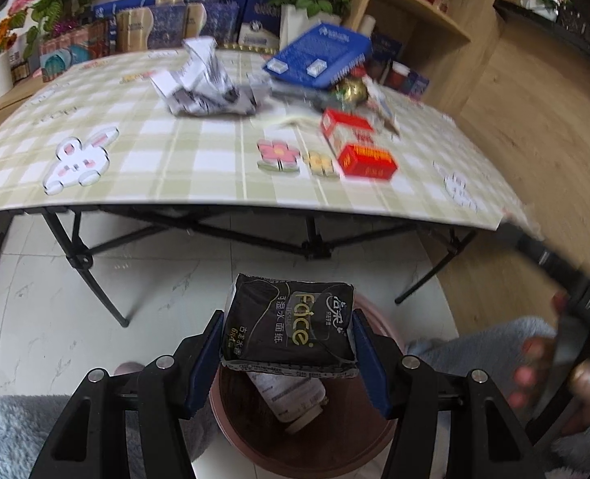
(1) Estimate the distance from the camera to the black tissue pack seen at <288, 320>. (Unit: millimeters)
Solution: 109
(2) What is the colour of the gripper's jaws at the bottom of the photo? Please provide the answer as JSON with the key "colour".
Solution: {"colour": "black"}
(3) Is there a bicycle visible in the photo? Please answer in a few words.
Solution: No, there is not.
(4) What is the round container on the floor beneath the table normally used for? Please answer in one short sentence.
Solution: It is normally used for holding items or rubbish.
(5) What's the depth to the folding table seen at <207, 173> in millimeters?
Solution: 187
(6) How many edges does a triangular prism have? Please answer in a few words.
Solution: Nine edges.
